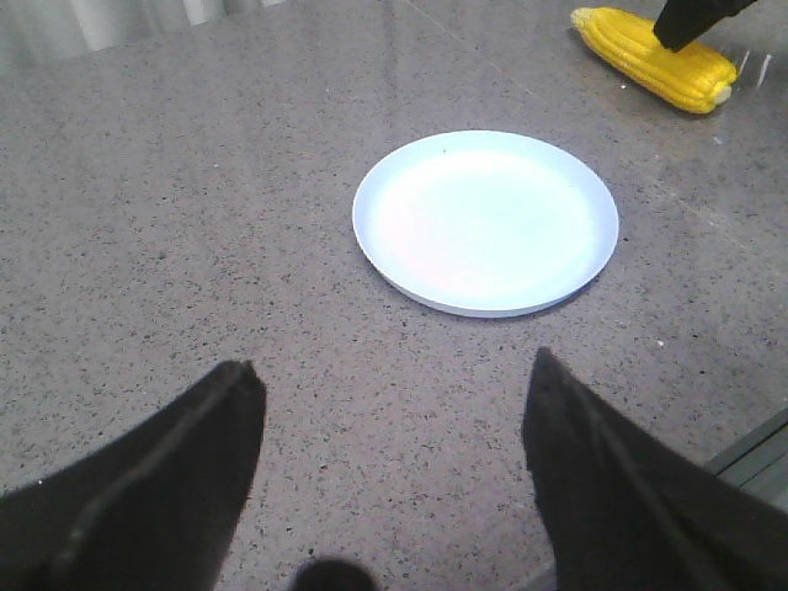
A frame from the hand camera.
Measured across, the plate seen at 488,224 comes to 0.180 m.
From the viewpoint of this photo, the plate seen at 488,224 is 0.433 m away.
